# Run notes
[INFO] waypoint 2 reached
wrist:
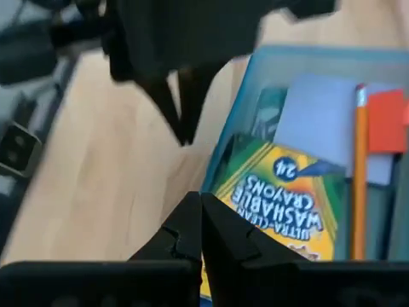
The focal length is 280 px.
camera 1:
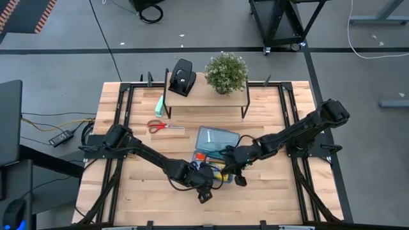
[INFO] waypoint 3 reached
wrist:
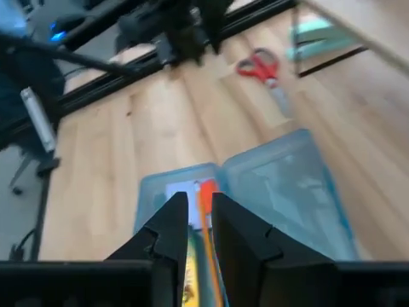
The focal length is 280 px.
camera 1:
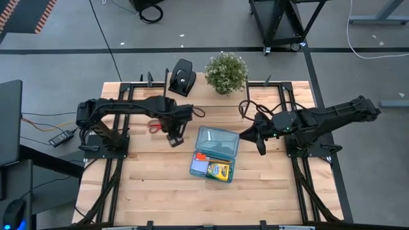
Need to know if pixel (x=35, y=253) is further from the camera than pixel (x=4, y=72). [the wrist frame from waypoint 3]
No
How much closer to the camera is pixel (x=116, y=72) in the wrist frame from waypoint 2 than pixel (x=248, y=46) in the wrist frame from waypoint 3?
47.3 cm
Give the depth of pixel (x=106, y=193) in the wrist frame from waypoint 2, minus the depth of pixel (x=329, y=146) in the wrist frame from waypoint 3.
-16.0 cm
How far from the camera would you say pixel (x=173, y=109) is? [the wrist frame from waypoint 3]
56.1 cm
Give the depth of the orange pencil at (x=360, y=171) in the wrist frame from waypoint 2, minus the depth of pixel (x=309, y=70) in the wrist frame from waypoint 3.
-31.7 cm
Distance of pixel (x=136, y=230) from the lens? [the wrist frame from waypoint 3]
40.7 cm
